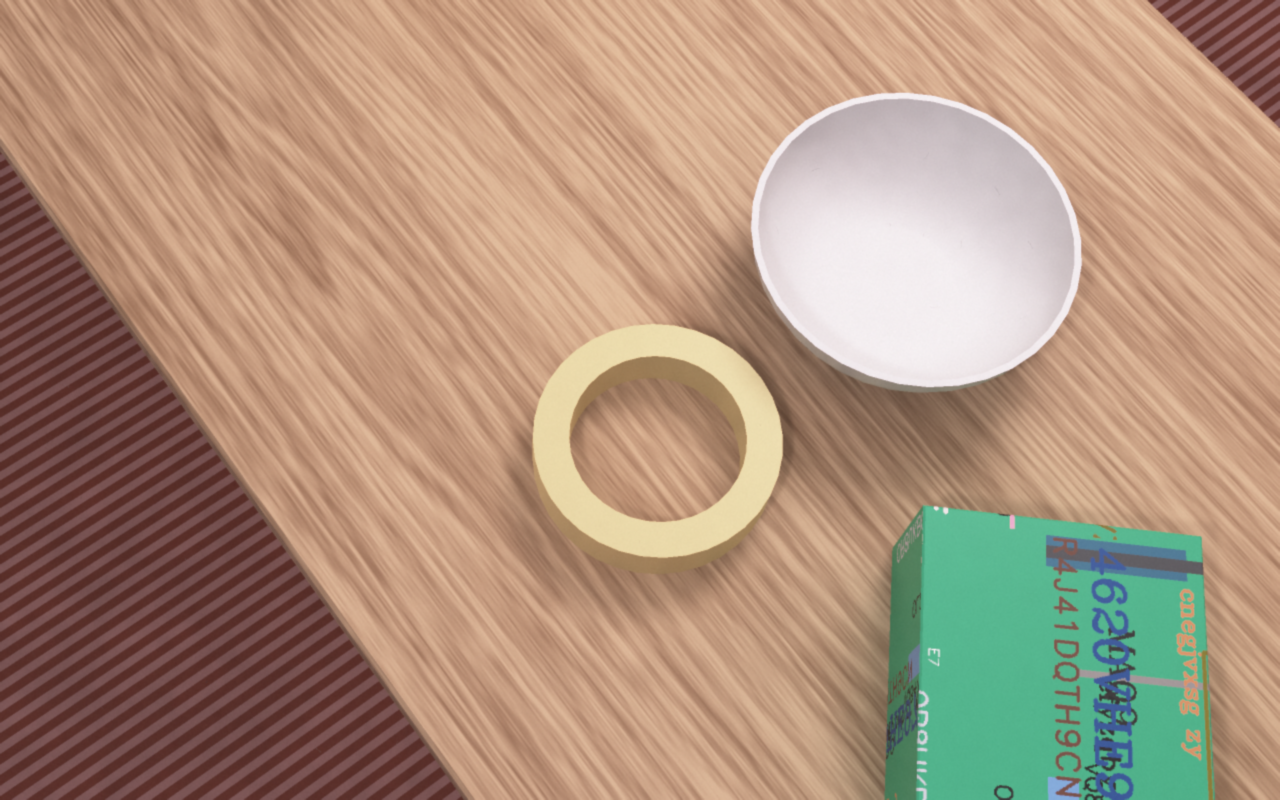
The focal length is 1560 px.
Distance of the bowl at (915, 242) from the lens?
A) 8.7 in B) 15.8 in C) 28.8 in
C
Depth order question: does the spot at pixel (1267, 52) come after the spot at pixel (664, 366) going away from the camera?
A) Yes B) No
A
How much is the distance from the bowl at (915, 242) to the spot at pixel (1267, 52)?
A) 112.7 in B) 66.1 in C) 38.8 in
C
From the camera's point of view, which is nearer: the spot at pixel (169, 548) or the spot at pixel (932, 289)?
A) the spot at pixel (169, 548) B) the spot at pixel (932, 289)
B
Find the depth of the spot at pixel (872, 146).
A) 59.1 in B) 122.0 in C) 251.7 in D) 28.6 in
D
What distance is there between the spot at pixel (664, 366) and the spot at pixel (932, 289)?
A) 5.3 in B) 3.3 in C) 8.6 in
A
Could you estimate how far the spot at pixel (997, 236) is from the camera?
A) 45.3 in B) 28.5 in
B
